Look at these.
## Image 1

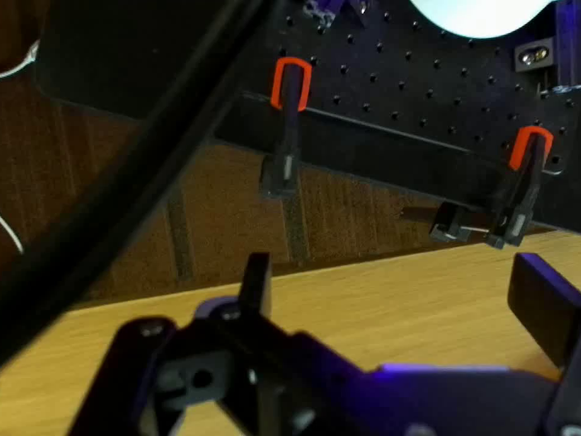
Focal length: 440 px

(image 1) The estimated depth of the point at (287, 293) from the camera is 0.471 metres.
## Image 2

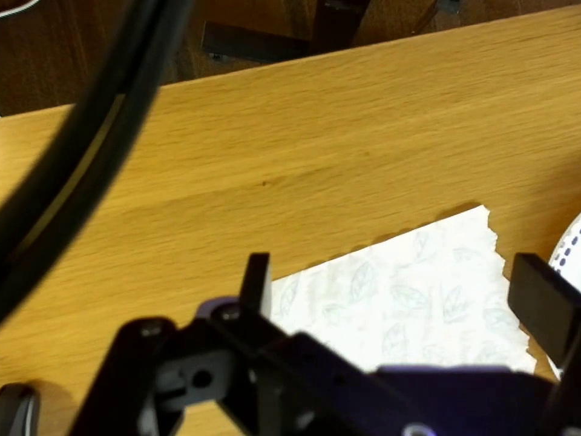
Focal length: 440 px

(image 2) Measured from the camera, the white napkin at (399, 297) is 0.430 metres away.
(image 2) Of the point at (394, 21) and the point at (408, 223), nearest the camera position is the point at (408, 223).
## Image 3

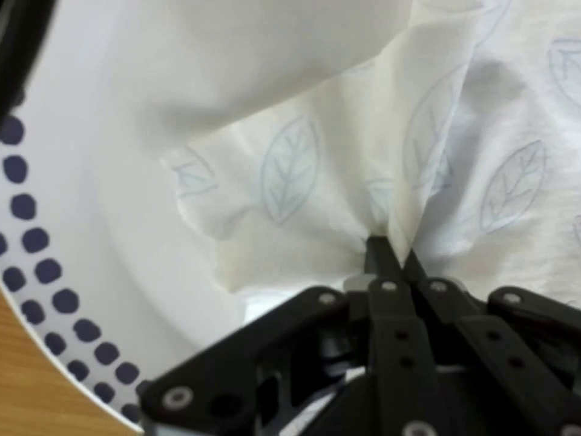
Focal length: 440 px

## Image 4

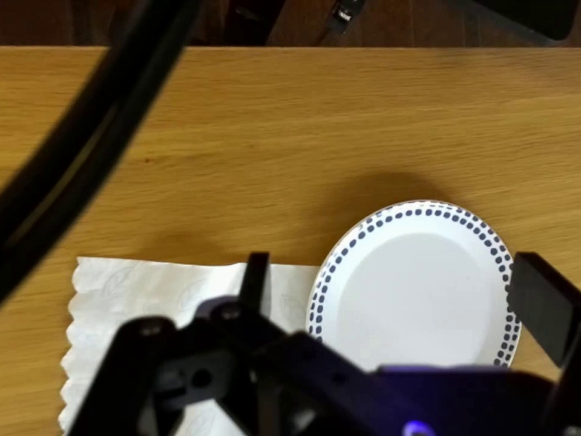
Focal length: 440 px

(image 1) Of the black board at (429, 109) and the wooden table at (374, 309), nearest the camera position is the black board.
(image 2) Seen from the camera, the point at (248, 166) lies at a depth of 0.416 metres.
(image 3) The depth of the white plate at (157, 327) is 0.173 metres.
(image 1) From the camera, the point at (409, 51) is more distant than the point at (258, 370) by 0.282 metres.
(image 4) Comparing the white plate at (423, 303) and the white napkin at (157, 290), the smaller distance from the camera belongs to the white napkin.
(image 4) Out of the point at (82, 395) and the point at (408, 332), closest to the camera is the point at (82, 395).
